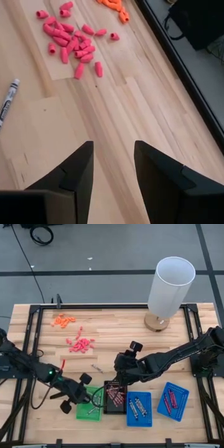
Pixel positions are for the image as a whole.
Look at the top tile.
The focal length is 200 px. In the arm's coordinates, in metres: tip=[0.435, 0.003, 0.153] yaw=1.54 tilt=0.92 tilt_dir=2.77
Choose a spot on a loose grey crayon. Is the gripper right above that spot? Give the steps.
Loose grey crayon: at (5, 106)
Spot straight below the gripper: (49, 187)
Error right in the picture: about -0.068 m
Error up in the picture: about 0.089 m
Picture right, in the arm's axes = (cos(yaw), sin(yaw)) = (cos(1.54), sin(1.54)) = (0.031, 1.000)
Picture up, in the arm's axes = (-sin(yaw), cos(yaw)) = (-1.000, 0.031)
Move = error right * picture right + error up * picture up = -0.068 * (0.031, 1.000) + 0.089 * (-1.000, 0.031) = (-0.091, -0.065) m
New position = tip + move = (0.435, 0.003) + (-0.091, -0.065) = (0.344, -0.062) m
Distance to move = sqrt((-0.091)^2 + (-0.065)^2) = 0.112 m
Lined up (within 0.02 m)? 0.112 >= 0.02, so no
